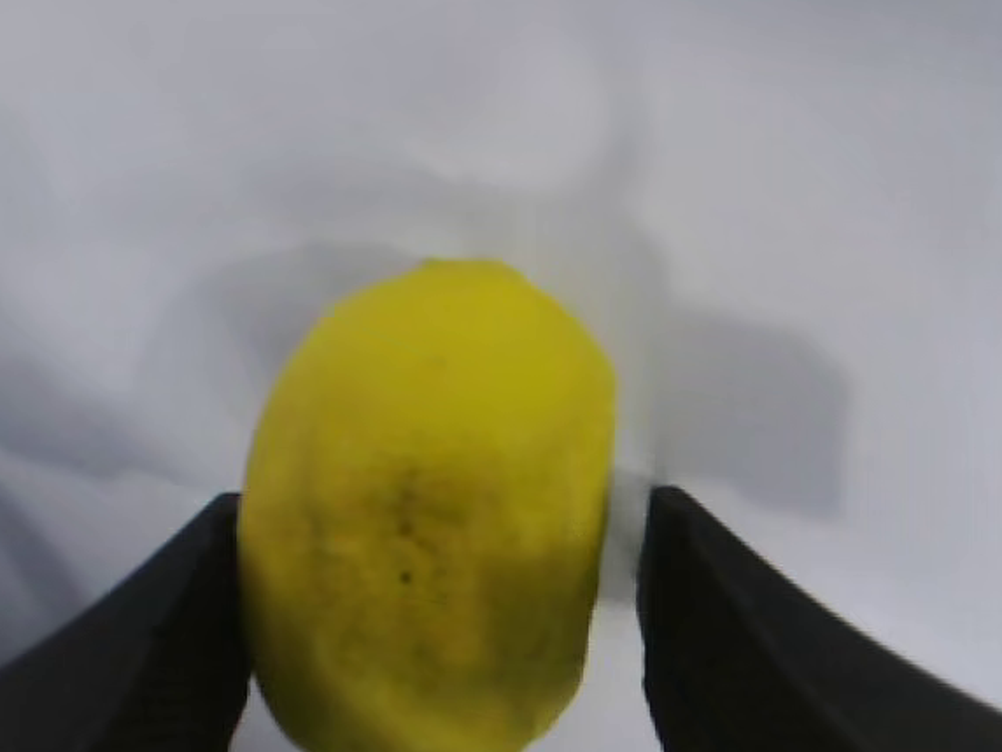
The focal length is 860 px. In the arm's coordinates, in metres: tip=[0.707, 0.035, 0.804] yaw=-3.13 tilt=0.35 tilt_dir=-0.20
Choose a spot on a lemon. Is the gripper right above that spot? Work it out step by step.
Lemon: pixel (431, 523)
Spot straight below the gripper: (442, 549)
Error right in the image: about 0.008 m
Error up in the image: about 0.022 m
Image right, in the arm's axes = (cos(yaw), sin(yaw)) = (cos(-3.13), sin(-3.13)) = (-1.000, -0.012)
Image up, in the arm's axes = (-sin(yaw), cos(yaw)) = (0.012, -1.000)
Move = error right * image right + error up * image up = 0.008 * (-1.000, -0.012) + 0.022 * (0.012, -1.000) = (-0.008, -0.022) m
Goal = tip + move = (0.707, 0.035) + (-0.008, -0.022) = (0.699, 0.013) m
Distance to move = sqrt((-0.008)^2 + (-0.022)^2) = 0.023 m
Lined up (within 0.02 m)? 0.023 >= 0.02, so no
